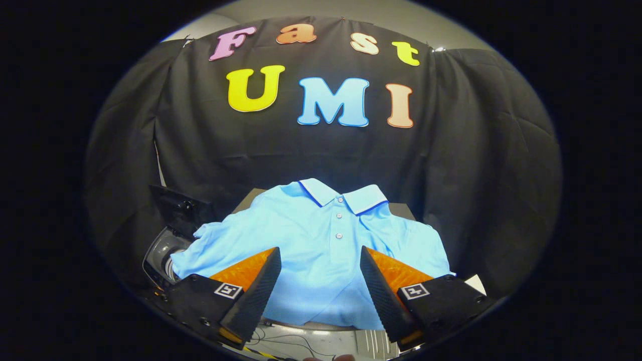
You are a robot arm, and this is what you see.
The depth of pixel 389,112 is 73.9 centimetres.
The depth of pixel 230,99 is 64.6 centimetres.
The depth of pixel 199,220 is 80.3 centimetres.
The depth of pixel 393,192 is 96.3 centimetres.
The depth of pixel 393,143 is 81.8 centimetres.
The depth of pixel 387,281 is 8.5 centimetres.
